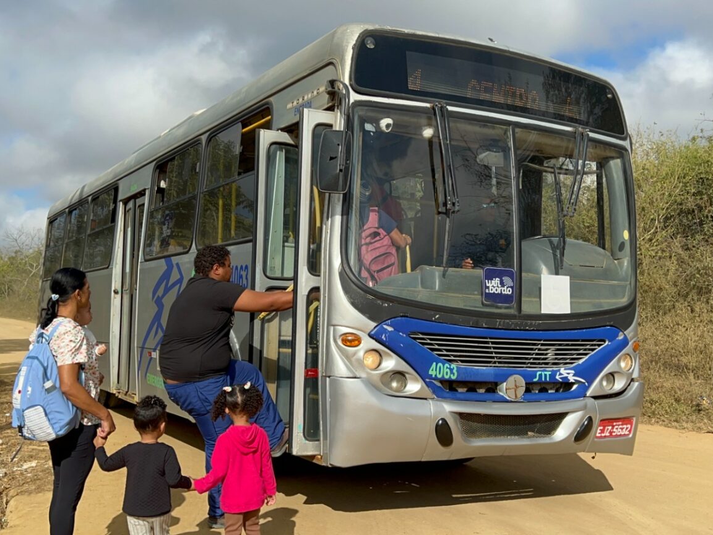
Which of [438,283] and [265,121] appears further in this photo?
[265,121]

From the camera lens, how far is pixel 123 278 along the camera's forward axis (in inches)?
379

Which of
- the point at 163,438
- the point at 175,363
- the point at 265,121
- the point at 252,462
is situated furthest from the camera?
the point at 163,438

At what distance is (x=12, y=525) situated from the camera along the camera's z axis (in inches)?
216

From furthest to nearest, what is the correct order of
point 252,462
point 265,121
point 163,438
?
1. point 163,438
2. point 265,121
3. point 252,462

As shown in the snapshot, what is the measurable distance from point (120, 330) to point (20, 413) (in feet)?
19.6

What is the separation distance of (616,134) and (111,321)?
639 cm

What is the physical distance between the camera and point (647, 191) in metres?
15.0

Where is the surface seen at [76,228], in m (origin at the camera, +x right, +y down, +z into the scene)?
(-4.24, -0.59, 11.90)

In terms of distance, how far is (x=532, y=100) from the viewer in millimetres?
5846

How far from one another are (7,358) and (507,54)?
16615 millimetres

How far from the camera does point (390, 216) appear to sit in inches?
208

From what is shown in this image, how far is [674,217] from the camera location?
48.7 ft

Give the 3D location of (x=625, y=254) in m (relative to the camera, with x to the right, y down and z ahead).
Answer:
(2.07, -0.10, 6.11)

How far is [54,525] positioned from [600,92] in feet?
16.3

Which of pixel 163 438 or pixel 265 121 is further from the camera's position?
pixel 163 438

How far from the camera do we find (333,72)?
541 centimetres

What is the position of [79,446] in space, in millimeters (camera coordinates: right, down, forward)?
(-1426, 919, 4052)

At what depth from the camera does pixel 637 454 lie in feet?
26.4

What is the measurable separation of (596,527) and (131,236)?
21.0 feet

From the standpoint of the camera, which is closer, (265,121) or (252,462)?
(252,462)

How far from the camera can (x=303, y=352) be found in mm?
5234

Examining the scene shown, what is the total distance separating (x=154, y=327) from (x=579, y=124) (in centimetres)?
460
